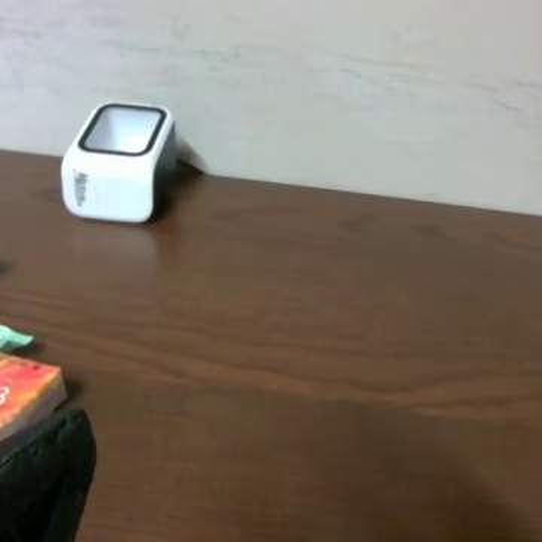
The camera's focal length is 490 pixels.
Q: In order to align with the red packet, should the arm translate left or right?
[a] right
[b] left
A: b
Q: How much more forward travel do the fingers need to be level with the red packet?
[a] 2.7 inches
[b] 10.5 inches
[c] 20.6 inches
[d] 5.3 inches
A: d
